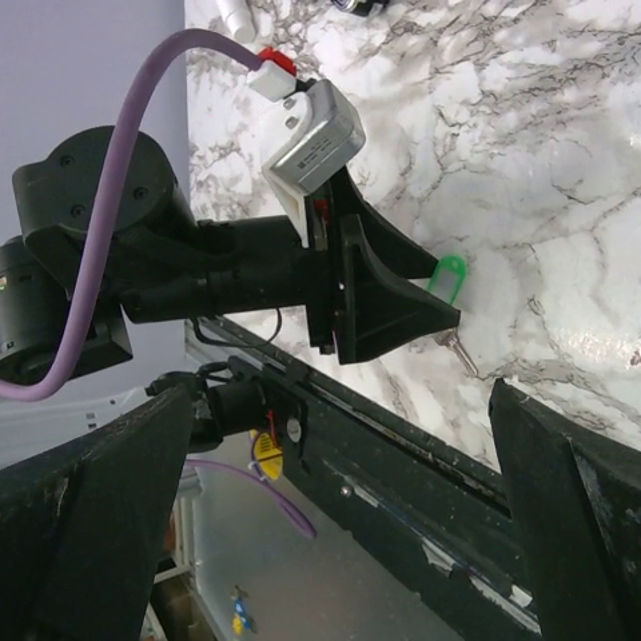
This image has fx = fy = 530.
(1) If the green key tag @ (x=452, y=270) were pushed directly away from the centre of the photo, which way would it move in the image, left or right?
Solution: right
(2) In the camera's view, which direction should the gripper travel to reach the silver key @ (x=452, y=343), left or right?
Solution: right
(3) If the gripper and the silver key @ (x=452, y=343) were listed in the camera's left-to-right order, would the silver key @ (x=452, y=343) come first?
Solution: no
